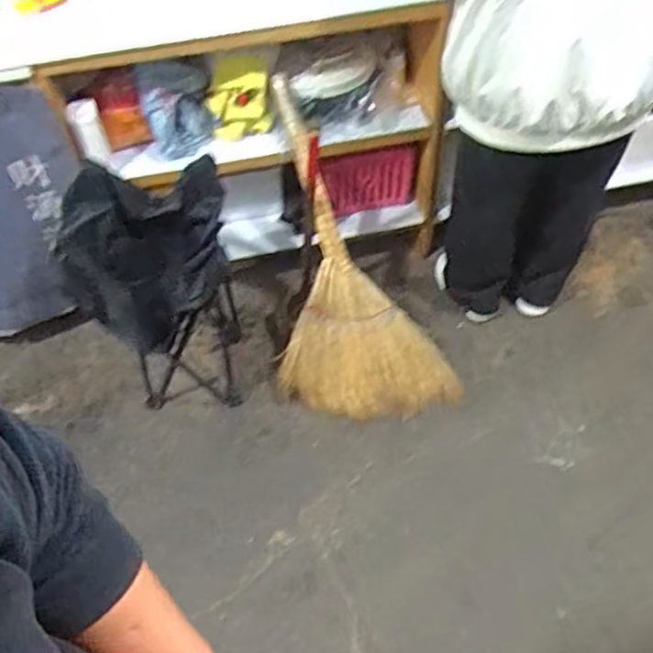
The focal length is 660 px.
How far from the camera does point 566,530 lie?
60.09 inches

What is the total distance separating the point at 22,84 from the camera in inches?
48.69

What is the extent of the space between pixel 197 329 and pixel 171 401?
0.207 meters

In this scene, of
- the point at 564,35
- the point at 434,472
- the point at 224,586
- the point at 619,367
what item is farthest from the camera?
the point at 619,367

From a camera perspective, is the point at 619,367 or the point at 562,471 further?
the point at 619,367

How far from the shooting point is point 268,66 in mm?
1481

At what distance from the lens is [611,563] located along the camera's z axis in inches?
58.46

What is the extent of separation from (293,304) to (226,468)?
0.477m

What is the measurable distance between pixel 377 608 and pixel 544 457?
55.1cm

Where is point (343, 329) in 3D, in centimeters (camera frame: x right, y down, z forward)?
(4.3, 0.8, 166.5)

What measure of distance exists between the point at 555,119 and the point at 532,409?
0.761 m

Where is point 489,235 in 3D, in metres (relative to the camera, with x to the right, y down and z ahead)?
(0.436, -0.244, 1.770)

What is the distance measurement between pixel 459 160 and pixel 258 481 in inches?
37.26

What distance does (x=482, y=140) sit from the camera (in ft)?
4.649

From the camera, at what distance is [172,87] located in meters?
1.434

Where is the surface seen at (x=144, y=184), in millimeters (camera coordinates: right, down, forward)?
(-429, -334, 1556)

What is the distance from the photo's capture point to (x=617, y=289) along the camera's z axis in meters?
1.911

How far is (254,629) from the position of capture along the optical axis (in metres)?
1.376

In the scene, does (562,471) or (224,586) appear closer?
(224,586)

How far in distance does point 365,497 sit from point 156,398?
0.602m

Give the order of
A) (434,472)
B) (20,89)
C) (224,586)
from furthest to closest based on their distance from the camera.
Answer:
(434,472)
(224,586)
(20,89)

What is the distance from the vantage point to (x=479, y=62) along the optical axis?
1.207 metres

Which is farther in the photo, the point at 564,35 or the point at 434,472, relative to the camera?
the point at 434,472
